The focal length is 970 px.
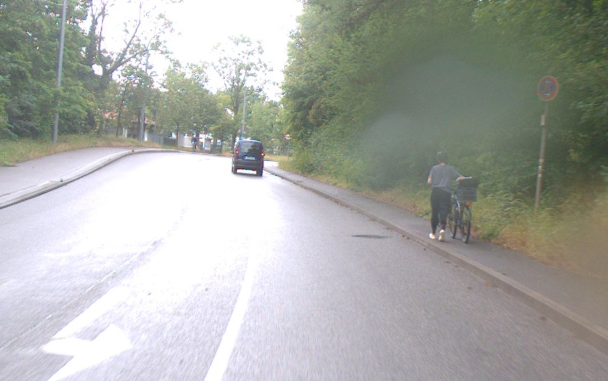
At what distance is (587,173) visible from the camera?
59.7 ft

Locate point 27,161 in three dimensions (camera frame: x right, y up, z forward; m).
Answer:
(-11.72, 1.20, 41.71)

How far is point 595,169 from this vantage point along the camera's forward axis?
17.7 metres

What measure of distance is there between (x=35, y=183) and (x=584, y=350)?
24538 mm

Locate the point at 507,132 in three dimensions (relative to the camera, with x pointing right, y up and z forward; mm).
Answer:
(4058, 1104, 19077)

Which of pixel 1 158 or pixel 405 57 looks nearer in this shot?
pixel 405 57

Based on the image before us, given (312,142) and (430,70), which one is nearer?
(430,70)

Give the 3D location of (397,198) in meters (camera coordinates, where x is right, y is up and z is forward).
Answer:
(2.89, -0.24, 29.73)

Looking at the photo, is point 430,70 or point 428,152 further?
point 430,70

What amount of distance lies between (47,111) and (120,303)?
46.7 m

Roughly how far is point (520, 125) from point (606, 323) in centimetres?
1023

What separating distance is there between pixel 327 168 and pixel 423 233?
2982 cm

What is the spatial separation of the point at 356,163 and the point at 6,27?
61.5 feet

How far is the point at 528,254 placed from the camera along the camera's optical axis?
1502cm

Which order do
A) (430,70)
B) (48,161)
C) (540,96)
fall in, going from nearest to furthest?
(540,96) → (430,70) → (48,161)

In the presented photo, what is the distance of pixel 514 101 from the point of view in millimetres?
19308

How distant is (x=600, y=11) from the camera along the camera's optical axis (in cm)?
1783

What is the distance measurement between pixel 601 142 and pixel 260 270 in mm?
7755

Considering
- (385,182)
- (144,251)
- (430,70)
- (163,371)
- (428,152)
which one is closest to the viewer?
(163,371)

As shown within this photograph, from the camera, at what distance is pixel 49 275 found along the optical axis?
12.3m

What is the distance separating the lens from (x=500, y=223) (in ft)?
59.8

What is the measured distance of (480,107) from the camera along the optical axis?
58.2 feet

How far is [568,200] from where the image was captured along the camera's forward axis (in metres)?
17.2
